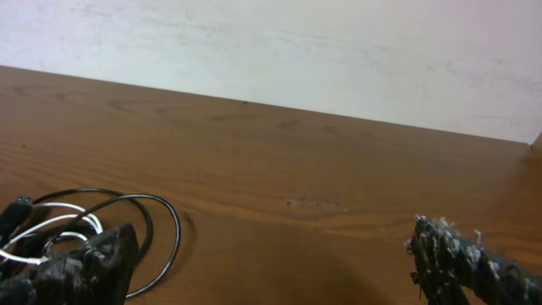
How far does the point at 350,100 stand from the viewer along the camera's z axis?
1.913 feet

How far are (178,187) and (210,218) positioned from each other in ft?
0.223

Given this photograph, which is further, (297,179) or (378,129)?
(378,129)

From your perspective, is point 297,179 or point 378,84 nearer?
point 297,179

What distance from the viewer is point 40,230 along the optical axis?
10.65 inches

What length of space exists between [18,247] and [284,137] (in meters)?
0.370

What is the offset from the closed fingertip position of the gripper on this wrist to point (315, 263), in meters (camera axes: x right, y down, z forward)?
(0.048, 0.080, 0.187)

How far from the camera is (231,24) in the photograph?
53.0 cm

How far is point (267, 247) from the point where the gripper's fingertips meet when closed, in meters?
0.206

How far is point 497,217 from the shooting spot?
1.239 feet

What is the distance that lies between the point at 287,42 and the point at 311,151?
0.741 ft

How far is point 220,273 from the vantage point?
0.850 feet

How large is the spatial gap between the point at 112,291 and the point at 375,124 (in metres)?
0.580

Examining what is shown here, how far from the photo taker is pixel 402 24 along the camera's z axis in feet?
1.654

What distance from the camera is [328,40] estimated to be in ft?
1.730

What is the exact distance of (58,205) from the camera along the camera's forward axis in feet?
0.983

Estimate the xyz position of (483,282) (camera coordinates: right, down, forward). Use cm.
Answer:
(5.0, 3.1, 6.4)

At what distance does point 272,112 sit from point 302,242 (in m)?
0.330

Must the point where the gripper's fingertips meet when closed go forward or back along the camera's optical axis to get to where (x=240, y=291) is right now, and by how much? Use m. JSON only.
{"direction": "forward", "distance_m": 0.152}

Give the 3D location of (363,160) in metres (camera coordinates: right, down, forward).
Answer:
(0.159, 0.015, 0.459)

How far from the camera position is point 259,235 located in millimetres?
301

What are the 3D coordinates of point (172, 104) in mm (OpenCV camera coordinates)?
(-193, -94, 550)

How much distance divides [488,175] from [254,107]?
44.4cm

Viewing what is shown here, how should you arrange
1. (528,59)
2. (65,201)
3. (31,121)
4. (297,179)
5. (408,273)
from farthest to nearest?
(528,59) → (31,121) → (297,179) → (65,201) → (408,273)

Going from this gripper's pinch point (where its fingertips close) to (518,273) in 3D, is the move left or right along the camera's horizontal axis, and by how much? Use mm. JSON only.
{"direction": "right", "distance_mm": 54}

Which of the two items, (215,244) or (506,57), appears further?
(506,57)

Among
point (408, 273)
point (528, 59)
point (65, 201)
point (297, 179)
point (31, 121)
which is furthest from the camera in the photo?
point (528, 59)
